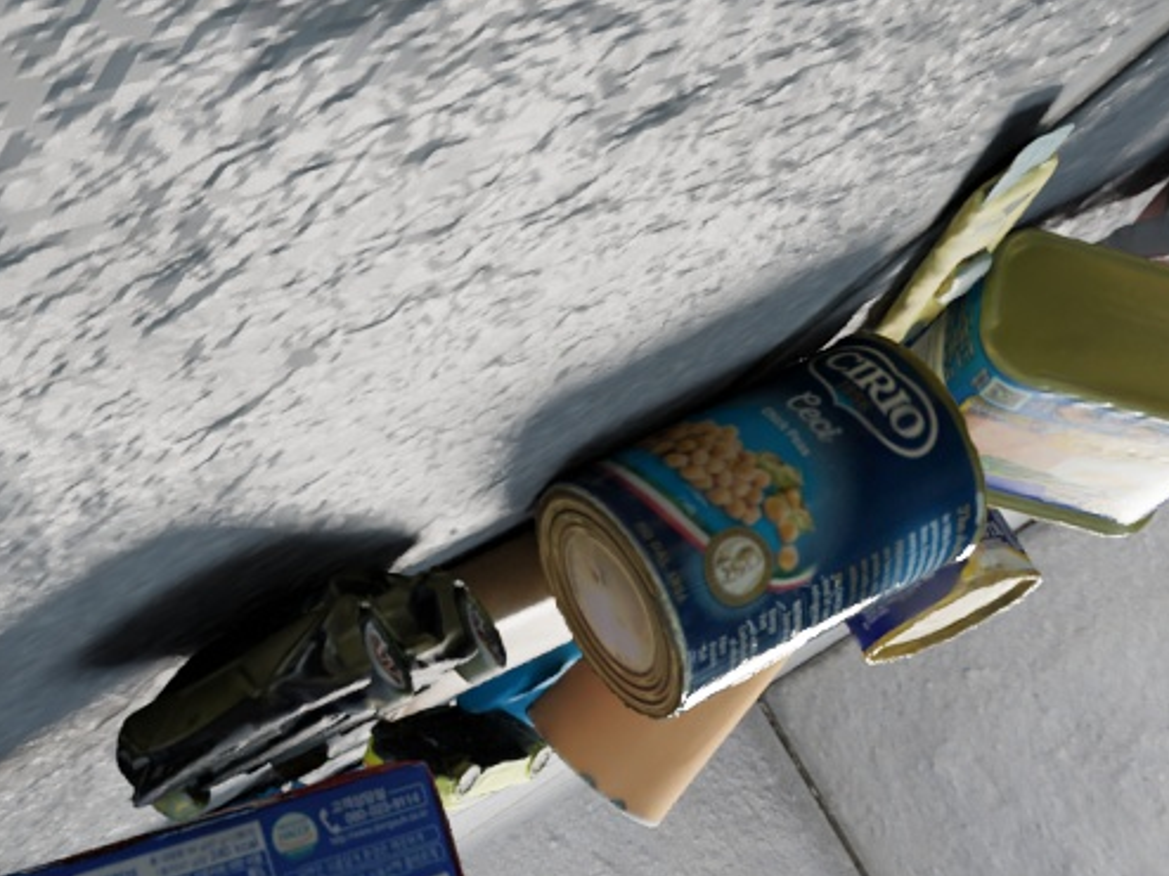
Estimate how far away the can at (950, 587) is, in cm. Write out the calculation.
Endpoints: (865, 660), (1019, 542)
Real size ≈ 8.5 cm
Apparent size = sqrt((1019 - 865)^2 + (660 - 542)^2) = 194 px
Focal length ≈ 2170 px
Depth = focal length * real size / apparent size = 2170 * 8.5 / 194 = 95.1 cm
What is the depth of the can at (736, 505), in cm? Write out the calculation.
Endpoints: (565, 624), (966, 425)
Real size ≈ 12.9 cm
Apparent size = sqrt((966 - 565)^2 + (624 - 425)^2) = 448 px
Depth = focal length * real size / apparent size = 2170 * 12.9 / 448 = 62.5 cm
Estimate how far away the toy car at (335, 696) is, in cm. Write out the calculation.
Endpoints: (132, 803), (478, 600)
Real size ≈ 10.0 cm
Apparent size = sqrt((478 - 132)^2 + (803 - 600)^2) = 401 px
Depth = focal length * real size / apparent size = 2170 * 10.0 / 401 = 54.1 cm
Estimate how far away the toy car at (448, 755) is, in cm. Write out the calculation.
Endpoints: (366, 767), (528, 722)
Real size ≈ 7.2 cm
Apparent size = sqrt((528 - 366)^2 + (767 - 722)^2) = 168 px
Depth = focal length * real size / apparent size = 2170 * 7.2 / 168 = 93.0 cm
